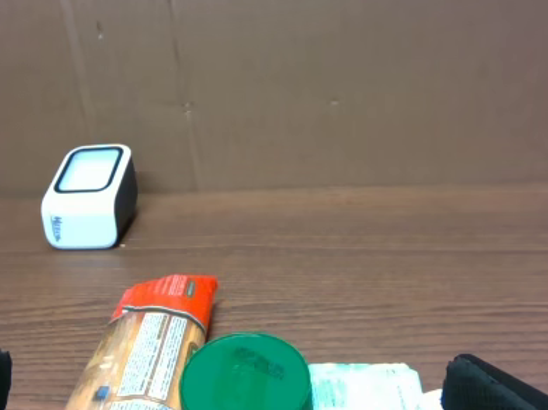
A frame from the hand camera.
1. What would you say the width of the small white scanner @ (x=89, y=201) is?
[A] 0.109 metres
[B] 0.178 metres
A
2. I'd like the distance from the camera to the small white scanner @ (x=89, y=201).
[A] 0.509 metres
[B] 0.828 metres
A
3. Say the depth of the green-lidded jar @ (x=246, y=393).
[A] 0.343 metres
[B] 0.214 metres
B
